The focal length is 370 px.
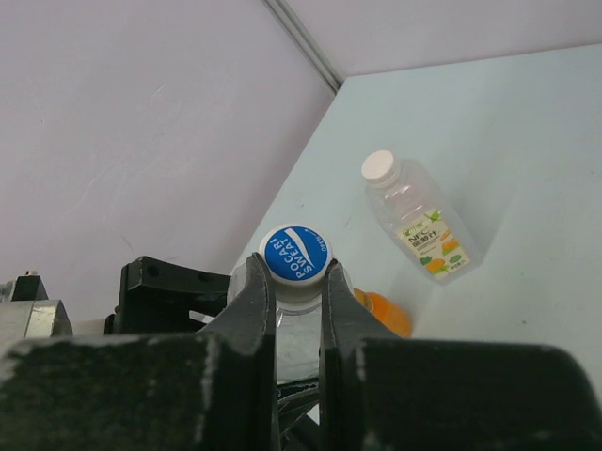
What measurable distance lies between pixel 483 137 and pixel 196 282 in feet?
1.775

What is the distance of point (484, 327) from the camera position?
0.459 meters

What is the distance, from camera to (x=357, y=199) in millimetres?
706

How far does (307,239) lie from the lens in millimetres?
138

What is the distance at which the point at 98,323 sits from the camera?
0.204 metres

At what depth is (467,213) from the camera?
54.9cm

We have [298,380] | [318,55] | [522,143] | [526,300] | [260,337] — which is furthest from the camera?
[318,55]

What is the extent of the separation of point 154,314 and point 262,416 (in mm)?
180

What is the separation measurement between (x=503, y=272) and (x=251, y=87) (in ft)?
2.135

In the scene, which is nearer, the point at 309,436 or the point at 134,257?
the point at 309,436

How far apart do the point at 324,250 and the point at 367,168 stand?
0.276 m

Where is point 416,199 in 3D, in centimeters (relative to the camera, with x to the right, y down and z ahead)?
(12.0, -3.1, 39.8)

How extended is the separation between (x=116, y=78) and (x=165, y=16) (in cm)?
15.6

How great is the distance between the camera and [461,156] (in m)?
0.606

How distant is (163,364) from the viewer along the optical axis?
0.108ft

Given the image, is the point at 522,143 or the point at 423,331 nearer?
the point at 423,331

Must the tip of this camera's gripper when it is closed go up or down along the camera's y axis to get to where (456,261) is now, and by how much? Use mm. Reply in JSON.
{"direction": "down", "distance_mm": 27}

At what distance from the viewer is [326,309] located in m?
0.095

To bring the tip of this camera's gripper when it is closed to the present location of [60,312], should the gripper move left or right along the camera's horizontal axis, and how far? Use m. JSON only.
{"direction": "left", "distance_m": 0.110}

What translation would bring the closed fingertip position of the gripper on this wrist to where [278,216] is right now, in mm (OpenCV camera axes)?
(-58, -42, 682)

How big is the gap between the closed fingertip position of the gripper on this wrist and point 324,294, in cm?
4.2

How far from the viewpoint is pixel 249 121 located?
2.807 ft

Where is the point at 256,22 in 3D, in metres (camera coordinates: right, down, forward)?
(-0.109, -0.461, 0.817)

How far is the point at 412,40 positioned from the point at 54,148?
69.8cm

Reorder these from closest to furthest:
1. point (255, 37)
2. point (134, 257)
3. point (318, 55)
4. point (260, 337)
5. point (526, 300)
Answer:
point (260, 337) < point (526, 300) < point (134, 257) < point (255, 37) < point (318, 55)

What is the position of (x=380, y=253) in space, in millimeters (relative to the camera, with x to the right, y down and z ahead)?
(125, 42, 613)

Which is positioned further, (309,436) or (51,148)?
(51,148)
